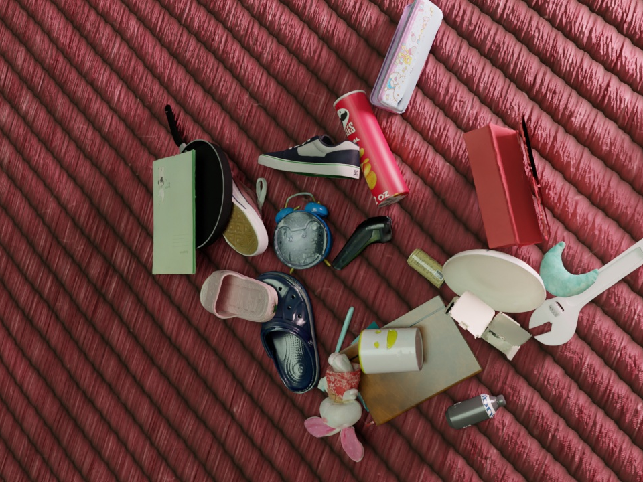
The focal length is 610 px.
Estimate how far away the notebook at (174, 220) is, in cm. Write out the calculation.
Edges: (175, 154), (175, 275)
Real span parallel to the image plane ≈ 25.4 cm
Apparent span = 275 - 154 = 121 px
Depth = focal length * real span / apparent span = 610 * 25.4 / 121 = 128.0 cm
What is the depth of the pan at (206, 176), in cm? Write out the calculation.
Edges: (167, 104), (200, 248)
Real span parallel to the image plane ≈ 31.2 cm
Apparent span = sqrt((200 - 167)^2 + (248 - 104)^2) = 148 px
Depth = focal length * real span / apparent span = 610 * 31.2 / 148 = 128.6 cm
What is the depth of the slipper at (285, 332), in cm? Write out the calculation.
Edges: (280, 271), (295, 392)
Real span parallel to the image plane ≈ 24.1 cm
Apparent span = sqrt((295 - 280)^2 + (392 - 271)^2) = 122 px
Depth = focal length * real span / apparent span = 610 * 24.1 / 122 = 120.5 cm
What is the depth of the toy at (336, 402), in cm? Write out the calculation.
Edges: (344, 354), (347, 455)
Real span parallel to the image plane ≈ 19.4 cm
Apparent span = sqrt((347 - 344)^2 + (455 - 354)^2) = 101 px
Depth = focal length * real span / apparent span = 610 * 19.4 / 101 = 117.2 cm
